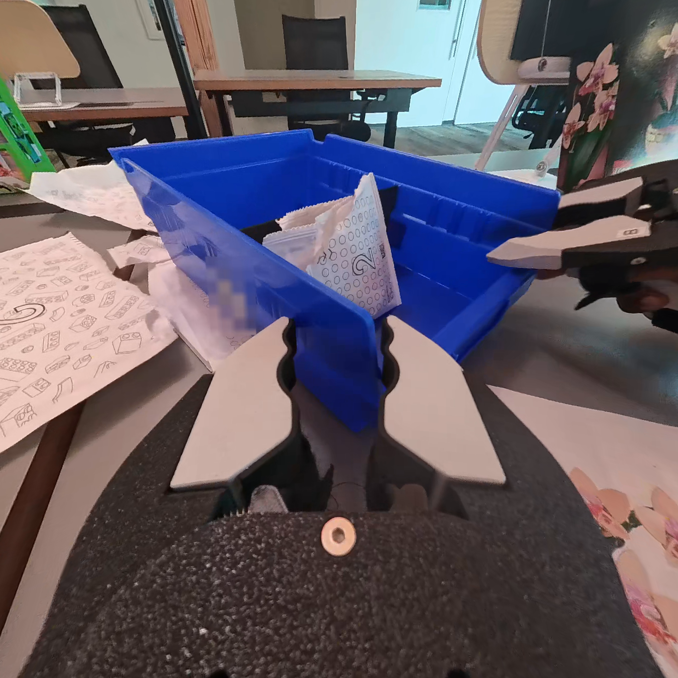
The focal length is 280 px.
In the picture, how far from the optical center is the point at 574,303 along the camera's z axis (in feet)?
0.910

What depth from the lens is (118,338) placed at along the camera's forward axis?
19.9cm

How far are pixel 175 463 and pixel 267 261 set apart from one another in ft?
0.303

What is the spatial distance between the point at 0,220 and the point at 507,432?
0.578m

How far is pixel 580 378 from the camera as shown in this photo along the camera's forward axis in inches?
8.39

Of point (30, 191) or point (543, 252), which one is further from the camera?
point (30, 191)

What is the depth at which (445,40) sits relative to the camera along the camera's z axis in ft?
12.249

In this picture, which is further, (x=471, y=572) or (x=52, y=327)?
(x=52, y=327)

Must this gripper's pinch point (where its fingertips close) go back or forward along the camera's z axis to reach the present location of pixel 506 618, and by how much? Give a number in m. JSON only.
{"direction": "back", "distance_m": 0.104}

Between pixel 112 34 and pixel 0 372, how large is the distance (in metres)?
6.836

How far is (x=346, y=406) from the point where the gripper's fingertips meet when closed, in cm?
4.9

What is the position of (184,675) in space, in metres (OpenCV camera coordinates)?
(-0.020, 0.043, 0.037)

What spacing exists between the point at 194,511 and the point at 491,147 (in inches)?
23.41

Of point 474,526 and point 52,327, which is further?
point 52,327

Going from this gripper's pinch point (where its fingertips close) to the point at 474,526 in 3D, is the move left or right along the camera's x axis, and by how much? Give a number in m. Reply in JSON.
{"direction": "right", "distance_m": 0.024}

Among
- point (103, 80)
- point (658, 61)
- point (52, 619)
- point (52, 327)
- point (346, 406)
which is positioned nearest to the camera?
point (52, 619)

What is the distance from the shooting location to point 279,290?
139mm

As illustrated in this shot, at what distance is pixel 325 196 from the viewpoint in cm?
34.6

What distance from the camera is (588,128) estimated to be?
1.102 ft

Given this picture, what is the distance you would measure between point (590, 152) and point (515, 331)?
0.895 feet

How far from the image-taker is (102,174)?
1.387 feet

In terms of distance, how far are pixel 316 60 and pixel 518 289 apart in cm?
266.2

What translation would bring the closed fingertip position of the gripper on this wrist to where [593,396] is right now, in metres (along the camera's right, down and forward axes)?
(0.181, 0.049, 0.058)

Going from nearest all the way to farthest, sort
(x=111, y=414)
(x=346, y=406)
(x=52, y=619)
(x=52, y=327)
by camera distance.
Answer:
1. (x=52, y=619)
2. (x=346, y=406)
3. (x=111, y=414)
4. (x=52, y=327)

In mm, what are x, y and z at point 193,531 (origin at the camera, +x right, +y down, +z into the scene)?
(-28, 37, 54)

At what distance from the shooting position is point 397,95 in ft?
4.895

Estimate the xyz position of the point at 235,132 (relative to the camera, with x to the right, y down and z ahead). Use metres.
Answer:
(-1.358, -2.709, 3.740)
